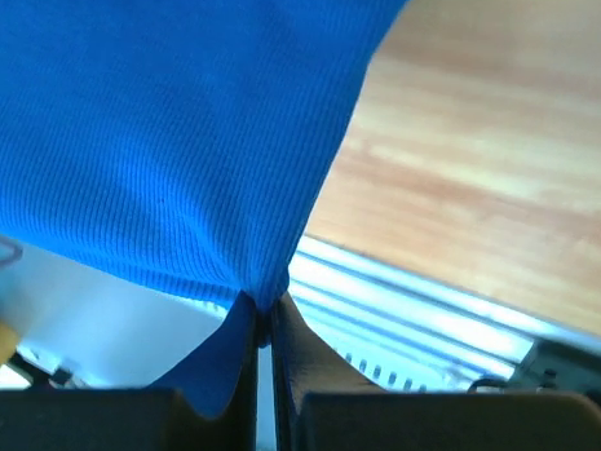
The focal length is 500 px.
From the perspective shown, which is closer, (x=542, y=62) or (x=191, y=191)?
(x=191, y=191)

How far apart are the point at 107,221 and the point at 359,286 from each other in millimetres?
189

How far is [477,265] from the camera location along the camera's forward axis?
0.833 ft

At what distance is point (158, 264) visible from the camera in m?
0.14

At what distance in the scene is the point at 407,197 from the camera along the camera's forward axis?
24.2 cm

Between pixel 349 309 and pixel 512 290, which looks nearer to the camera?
pixel 512 290

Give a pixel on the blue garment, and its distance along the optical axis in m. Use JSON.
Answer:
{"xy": [135, 89], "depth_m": 0.156}

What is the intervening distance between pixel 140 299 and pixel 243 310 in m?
0.39

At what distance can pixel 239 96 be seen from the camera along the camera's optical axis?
0.492 ft

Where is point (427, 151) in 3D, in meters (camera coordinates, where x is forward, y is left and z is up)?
(0.219, -0.054, 0.032)

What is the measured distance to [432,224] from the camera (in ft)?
0.81

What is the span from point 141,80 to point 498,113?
0.13 m

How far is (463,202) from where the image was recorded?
23.0 cm

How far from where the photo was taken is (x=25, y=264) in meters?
0.55

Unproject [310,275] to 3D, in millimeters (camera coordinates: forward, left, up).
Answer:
(320, -6, -32)

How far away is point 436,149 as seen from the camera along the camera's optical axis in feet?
0.71

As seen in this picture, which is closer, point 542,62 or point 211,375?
point 211,375
